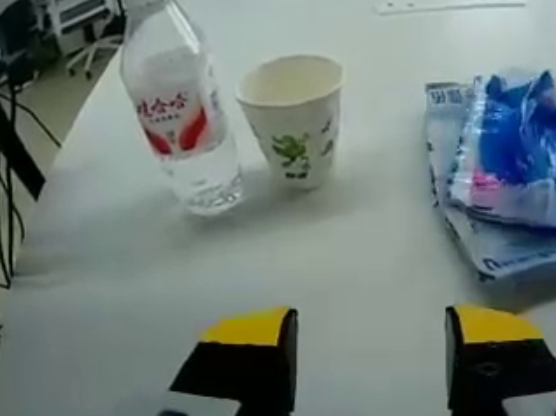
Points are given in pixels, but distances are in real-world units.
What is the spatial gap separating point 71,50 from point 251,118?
360.5 cm

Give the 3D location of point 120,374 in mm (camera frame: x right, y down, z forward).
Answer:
(-106, 107, 206)

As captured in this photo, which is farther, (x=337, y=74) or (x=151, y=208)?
(x=151, y=208)

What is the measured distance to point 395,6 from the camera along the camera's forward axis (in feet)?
1.68

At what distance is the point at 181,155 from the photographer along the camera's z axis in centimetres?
23.2

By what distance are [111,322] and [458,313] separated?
22.1cm

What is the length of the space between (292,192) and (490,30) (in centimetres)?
38.9

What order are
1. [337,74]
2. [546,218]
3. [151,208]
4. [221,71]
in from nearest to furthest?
[546,218] → [337,74] → [151,208] → [221,71]

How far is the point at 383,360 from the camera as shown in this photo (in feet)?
0.60

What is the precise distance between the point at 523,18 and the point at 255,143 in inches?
18.90

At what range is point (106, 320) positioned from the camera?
234 millimetres

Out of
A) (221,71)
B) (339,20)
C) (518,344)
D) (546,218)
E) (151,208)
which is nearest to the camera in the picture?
(518,344)

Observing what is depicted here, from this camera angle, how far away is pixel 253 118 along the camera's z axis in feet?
0.77

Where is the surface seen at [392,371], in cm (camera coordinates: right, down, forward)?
(5.5, 8.9, 17.9)

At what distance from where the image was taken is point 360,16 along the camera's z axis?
0.50 metres

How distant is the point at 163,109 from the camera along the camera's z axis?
20.6 centimetres

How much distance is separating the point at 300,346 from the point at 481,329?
0.13 m

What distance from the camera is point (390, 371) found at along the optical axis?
179 mm

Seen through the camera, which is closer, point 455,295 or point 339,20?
point 455,295

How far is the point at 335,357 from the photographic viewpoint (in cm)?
19.2

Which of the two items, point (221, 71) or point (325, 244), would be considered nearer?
point (325, 244)

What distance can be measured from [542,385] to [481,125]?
23.0 cm

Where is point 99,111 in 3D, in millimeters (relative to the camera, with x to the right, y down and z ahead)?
(-241, -112, 436)
